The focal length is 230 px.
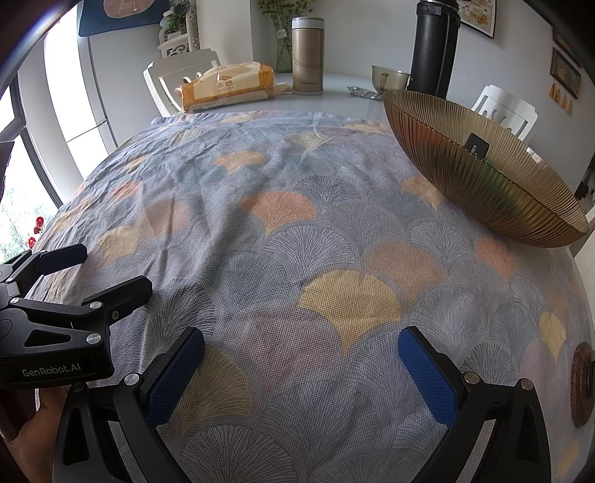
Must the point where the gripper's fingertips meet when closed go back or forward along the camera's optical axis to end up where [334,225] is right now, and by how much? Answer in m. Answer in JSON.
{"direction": "forward", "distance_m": 0.032}

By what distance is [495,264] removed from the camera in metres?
0.139

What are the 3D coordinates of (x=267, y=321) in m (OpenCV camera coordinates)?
(-0.017, 0.031, 0.120)

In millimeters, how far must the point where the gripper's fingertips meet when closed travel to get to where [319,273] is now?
33

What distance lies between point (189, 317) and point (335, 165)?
18.5 cm

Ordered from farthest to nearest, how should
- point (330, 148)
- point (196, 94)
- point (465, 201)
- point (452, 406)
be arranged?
1. point (196, 94)
2. point (330, 148)
3. point (465, 201)
4. point (452, 406)

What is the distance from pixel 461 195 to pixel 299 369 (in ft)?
0.517

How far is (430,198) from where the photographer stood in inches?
7.25

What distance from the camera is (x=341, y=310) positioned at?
0.403 ft

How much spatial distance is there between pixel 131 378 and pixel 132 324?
2.67 inches

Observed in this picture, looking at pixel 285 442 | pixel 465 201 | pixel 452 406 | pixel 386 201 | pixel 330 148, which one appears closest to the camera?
pixel 452 406

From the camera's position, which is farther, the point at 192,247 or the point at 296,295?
the point at 192,247

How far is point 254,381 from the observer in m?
0.100

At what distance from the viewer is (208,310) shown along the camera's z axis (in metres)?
0.122

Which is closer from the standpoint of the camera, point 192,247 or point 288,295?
point 288,295

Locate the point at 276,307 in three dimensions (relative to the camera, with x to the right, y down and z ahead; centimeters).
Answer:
(-1.3, 2.4, 12.4)

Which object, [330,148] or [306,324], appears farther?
[330,148]

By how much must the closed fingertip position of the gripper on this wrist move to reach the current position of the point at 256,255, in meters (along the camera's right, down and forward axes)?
(-0.029, -0.042, 0.016)

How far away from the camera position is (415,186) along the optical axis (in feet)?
0.637

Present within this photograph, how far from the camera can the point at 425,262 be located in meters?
0.141

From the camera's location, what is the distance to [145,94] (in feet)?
2.224

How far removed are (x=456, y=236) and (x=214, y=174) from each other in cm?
22.8

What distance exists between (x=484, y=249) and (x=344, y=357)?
0.153 meters

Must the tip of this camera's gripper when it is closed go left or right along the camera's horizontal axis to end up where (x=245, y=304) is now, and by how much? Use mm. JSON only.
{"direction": "left", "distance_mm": 32}

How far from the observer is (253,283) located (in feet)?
0.437

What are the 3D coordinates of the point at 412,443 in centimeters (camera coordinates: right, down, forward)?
(5.6, 8.9, 7.6)

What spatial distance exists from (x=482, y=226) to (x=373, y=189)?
115mm
